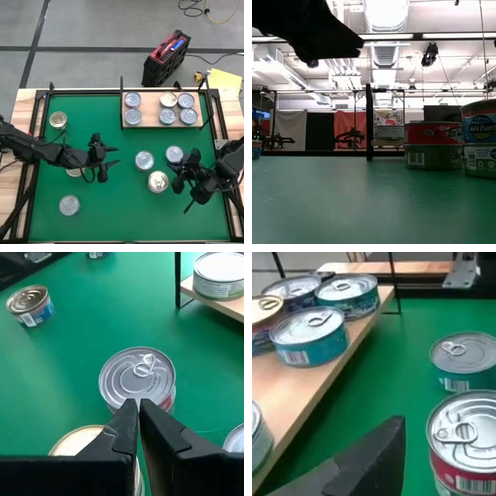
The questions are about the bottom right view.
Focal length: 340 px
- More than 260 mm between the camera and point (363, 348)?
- yep
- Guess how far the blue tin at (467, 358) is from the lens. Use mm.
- Estimated at 379 mm.
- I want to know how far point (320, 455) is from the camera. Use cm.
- I'd estimate 35 cm.
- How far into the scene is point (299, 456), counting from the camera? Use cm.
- 36 cm, roughly.
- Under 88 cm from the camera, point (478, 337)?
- yep
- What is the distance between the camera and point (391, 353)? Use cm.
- Approximately 47 cm.
